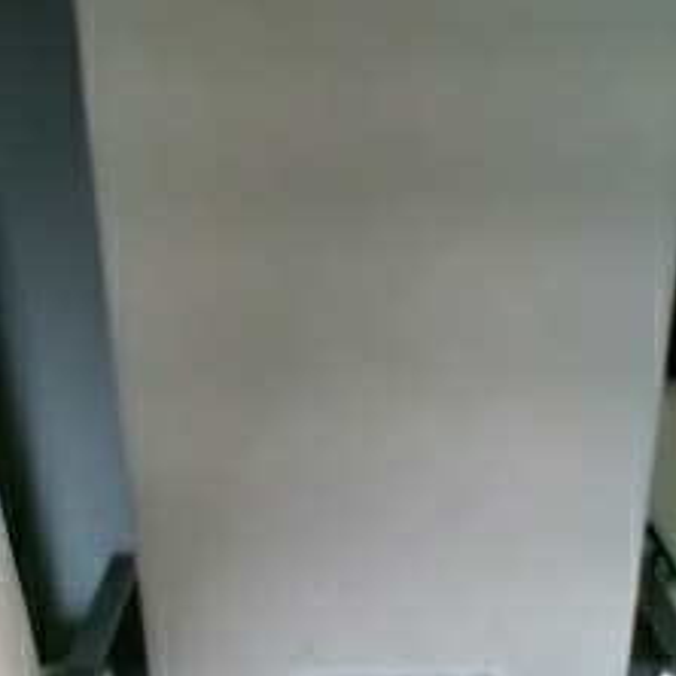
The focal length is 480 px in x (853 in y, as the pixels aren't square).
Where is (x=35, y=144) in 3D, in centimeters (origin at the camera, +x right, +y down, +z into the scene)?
(-13.9, -5.0, 22.2)

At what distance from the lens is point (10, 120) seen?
0.718 ft

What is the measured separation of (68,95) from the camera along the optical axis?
0.217 m

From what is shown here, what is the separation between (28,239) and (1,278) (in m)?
0.020

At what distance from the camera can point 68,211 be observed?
0.229 m

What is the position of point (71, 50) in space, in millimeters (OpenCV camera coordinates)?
(-117, -71, 213)

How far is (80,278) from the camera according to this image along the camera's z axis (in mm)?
237

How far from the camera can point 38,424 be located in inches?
10.00

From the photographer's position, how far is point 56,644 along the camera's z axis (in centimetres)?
28.5

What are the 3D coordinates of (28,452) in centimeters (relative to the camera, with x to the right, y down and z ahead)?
(-16.4, 3.4, 25.7)

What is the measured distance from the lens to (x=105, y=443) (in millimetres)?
257

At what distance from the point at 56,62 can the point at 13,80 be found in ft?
0.068

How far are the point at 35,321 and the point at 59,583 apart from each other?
0.090m

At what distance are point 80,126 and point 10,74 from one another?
3.2 cm

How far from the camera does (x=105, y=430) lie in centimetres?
25.6

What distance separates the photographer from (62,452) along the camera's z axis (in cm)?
25.8
